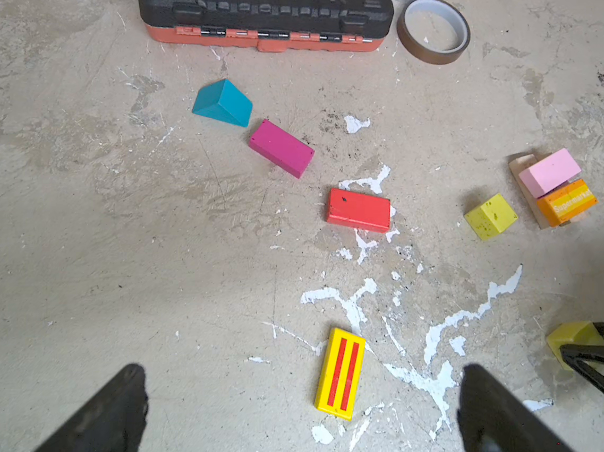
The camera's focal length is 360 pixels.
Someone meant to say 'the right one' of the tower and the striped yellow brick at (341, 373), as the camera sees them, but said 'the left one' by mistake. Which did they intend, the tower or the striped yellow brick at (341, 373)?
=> the tower
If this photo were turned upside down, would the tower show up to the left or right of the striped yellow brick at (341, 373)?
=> left
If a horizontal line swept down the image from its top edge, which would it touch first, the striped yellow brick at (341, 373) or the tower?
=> the tower
